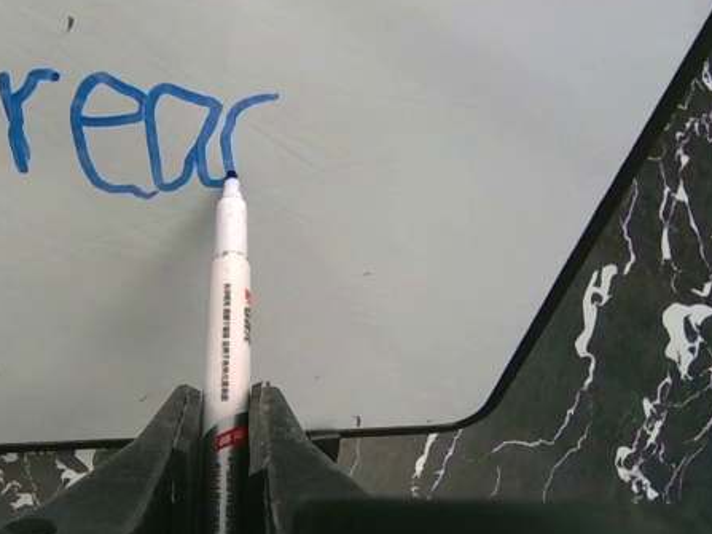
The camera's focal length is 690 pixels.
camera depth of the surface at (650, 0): 18 centimeters
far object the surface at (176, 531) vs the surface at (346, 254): the surface at (346, 254)
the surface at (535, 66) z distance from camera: 18 centimeters
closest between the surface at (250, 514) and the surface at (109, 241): the surface at (250, 514)
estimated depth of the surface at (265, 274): 21 centimeters
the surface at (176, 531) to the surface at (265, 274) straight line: 13 centimeters
